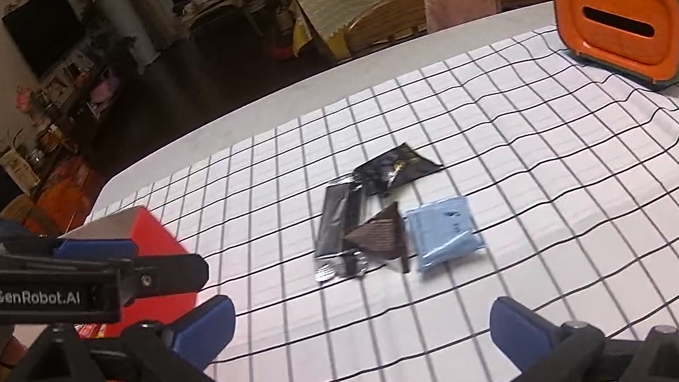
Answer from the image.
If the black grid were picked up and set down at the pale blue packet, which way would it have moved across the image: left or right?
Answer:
Left.
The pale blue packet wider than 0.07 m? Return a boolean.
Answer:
False
